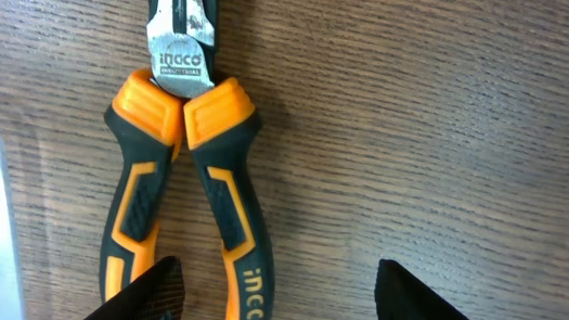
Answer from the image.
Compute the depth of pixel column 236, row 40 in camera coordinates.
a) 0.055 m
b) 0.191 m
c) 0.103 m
c)
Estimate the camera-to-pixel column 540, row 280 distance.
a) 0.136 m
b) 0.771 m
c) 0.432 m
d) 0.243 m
a)
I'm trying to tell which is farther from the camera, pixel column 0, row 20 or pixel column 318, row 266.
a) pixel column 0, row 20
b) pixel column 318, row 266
b)
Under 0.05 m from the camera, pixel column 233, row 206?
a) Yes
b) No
b)
